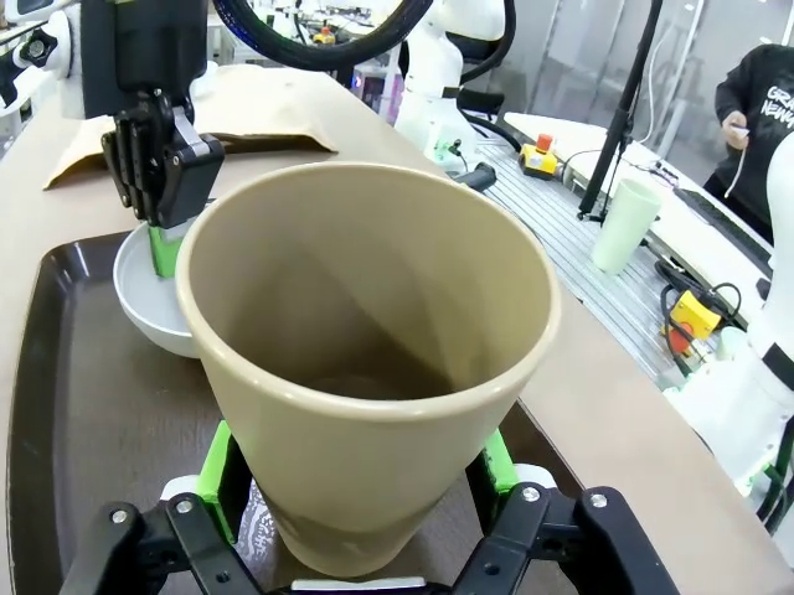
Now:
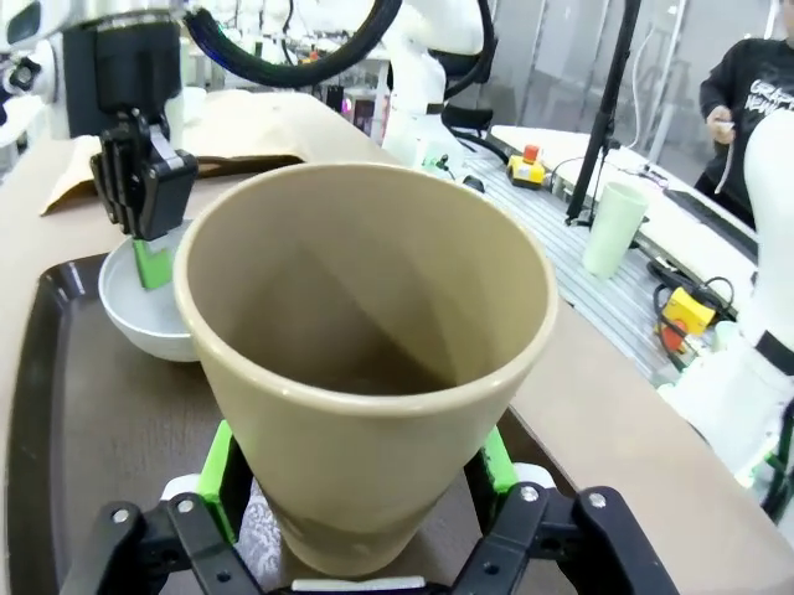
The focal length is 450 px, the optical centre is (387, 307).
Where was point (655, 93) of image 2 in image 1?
[668, 88]
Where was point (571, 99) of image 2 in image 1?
[582, 88]
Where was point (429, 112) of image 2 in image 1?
[445, 95]
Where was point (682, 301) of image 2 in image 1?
[690, 305]
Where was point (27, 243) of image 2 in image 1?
[30, 219]
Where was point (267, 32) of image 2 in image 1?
[279, 6]
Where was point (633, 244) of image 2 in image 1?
[643, 242]
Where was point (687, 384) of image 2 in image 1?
[693, 391]
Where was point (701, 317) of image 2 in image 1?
[708, 322]
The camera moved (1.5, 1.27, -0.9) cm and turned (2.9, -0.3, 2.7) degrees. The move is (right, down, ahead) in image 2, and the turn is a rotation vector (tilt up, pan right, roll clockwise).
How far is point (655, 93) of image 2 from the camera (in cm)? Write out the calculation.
In image 1: (668, 88)
Lens distortion: too large to triangulate
Depth by eye ≈ 238.6 cm
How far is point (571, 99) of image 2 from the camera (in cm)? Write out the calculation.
In image 1: (582, 88)
Lens distortion: too large to triangulate
Depth by eye ≈ 302.2 cm
